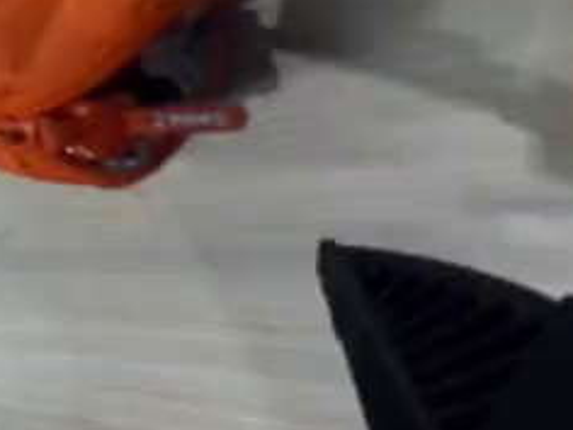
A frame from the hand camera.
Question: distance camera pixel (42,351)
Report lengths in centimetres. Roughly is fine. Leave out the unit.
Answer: 45

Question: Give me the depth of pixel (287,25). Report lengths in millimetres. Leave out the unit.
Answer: 293

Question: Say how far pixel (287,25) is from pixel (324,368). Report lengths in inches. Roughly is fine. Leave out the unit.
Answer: 5

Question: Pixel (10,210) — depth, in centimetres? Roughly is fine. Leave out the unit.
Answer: 41

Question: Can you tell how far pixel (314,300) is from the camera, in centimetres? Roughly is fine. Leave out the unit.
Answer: 34

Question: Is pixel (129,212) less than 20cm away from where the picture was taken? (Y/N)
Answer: N

